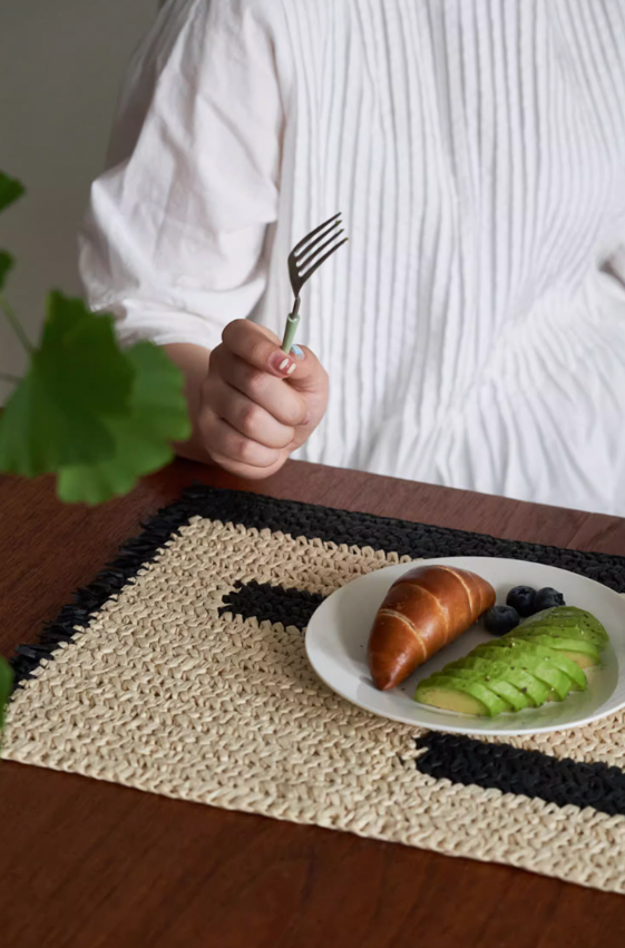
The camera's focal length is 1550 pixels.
Query: Width of the croissant located at (423, 618) greater than 30 mm?
Result: Yes.
